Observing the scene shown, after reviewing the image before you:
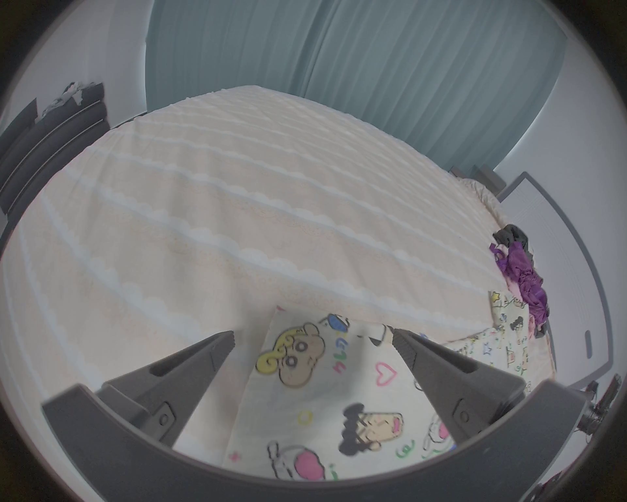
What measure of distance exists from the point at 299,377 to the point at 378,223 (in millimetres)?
217

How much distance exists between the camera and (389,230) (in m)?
0.240

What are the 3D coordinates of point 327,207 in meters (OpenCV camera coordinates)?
(0.020, -0.058, 0.222)

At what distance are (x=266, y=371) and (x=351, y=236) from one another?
16.6cm

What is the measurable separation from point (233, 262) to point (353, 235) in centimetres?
14.0

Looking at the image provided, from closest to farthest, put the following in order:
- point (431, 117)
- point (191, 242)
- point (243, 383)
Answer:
1. point (243, 383)
2. point (191, 242)
3. point (431, 117)

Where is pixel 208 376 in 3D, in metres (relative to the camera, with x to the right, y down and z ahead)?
(-0.051, 0.061, 0.062)

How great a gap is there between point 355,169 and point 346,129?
325 millimetres

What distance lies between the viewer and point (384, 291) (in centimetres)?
17.3

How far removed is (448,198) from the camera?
1.570 feet

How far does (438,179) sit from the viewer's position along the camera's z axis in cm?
57.9

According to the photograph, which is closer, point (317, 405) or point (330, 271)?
point (317, 405)

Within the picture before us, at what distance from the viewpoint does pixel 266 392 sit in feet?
0.302

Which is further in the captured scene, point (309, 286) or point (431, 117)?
point (431, 117)

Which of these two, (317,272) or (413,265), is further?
(413,265)

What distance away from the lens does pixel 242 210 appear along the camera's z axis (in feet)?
0.576

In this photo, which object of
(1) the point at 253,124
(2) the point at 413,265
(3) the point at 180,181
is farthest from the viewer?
(1) the point at 253,124

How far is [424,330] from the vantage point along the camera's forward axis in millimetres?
159

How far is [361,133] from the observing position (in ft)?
1.811

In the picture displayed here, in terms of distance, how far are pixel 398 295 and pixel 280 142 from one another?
1.110ft

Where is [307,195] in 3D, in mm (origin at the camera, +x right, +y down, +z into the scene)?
(-8, -75, 223)

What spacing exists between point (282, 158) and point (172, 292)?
0.818 feet

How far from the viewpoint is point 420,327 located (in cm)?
16.0
